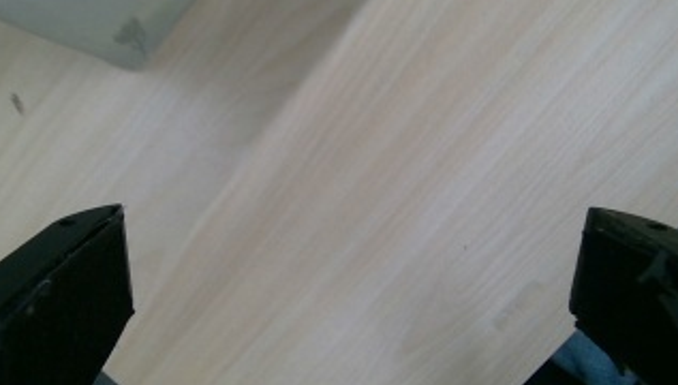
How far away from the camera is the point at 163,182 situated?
308mm

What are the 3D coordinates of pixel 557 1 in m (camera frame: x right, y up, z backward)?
(0.129, 0.114, -0.286)

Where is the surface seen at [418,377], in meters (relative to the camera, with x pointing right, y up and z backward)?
(0.051, -0.122, -0.307)

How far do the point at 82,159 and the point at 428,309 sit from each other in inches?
10.07

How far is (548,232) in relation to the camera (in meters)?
0.30

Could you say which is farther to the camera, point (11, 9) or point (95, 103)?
point (95, 103)

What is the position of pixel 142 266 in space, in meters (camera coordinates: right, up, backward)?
(-0.137, -0.051, -0.313)

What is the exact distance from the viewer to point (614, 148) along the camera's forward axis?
290 mm

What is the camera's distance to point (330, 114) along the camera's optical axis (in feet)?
0.98

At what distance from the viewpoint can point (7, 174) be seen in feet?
1.03

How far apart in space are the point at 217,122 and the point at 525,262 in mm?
216

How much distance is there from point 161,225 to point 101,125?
0.264ft

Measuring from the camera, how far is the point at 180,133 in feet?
1.00

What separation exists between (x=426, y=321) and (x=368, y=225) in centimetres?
7.3

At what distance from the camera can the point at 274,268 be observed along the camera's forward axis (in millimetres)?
307

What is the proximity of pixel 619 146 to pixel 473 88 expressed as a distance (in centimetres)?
9.3

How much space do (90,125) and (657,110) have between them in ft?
1.18

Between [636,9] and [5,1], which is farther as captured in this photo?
[636,9]

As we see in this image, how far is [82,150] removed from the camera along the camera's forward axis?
31.0cm

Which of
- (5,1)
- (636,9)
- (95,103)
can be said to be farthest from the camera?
(95,103)

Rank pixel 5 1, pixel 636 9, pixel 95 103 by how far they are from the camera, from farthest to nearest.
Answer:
pixel 95 103 > pixel 636 9 > pixel 5 1

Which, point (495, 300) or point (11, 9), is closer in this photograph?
point (11, 9)

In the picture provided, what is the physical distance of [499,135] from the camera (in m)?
0.29
